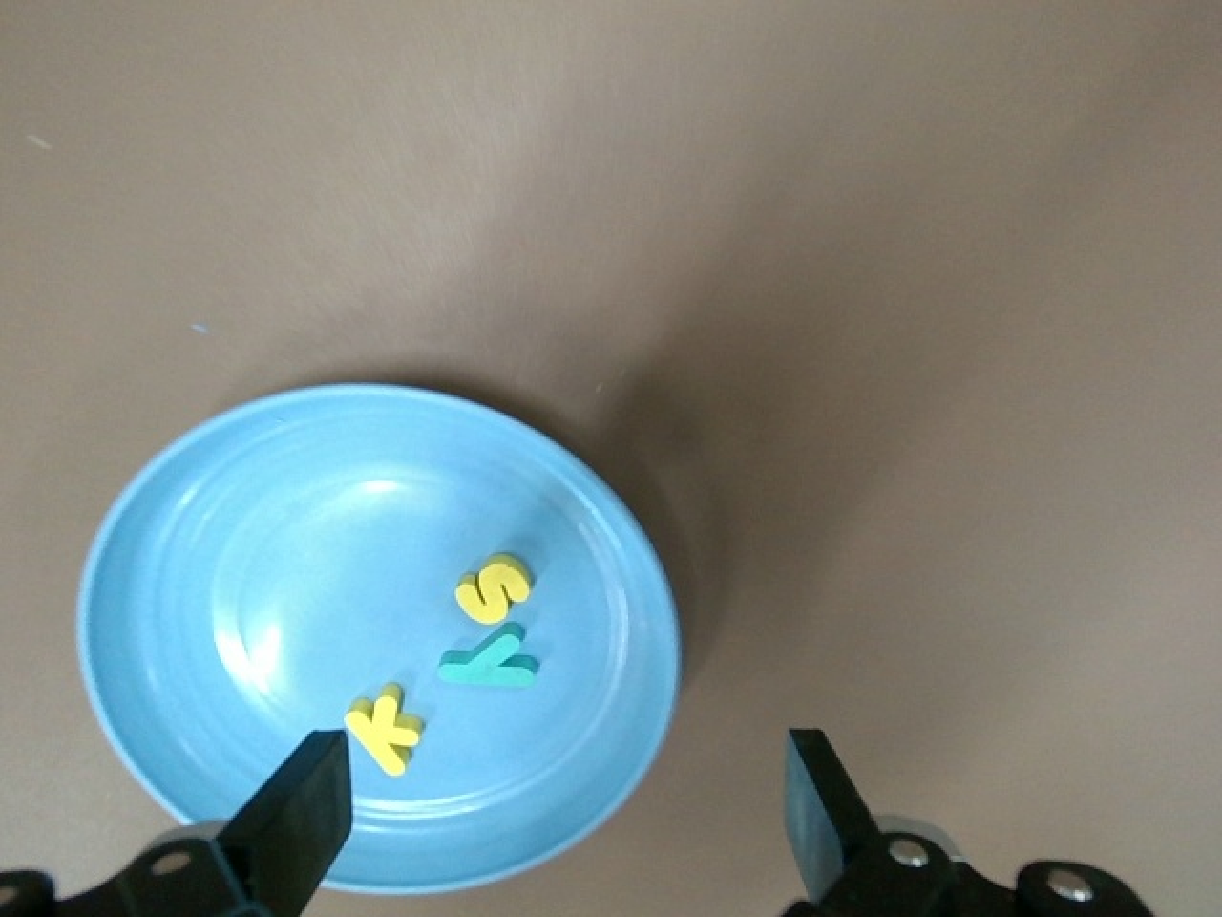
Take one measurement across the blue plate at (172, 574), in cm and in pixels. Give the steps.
True size ≈ 19.8 cm
Edge pixels: (107, 514), (654, 756)
Apparent size = √((654 − 107)² + (756 − 514)²) = 598 px
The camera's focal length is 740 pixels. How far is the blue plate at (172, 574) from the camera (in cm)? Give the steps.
Depth = focal length × true size ÷ apparent size = 740 × 19.8 ÷ 598 = 24.5 cm
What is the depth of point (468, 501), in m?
0.25
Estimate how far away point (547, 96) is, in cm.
22.2
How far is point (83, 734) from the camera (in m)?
0.28
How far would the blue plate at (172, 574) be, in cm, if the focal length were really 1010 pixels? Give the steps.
Depth = focal length × true size ÷ apparent size = 1010 × 19.8 ÷ 598 = 33.4 cm
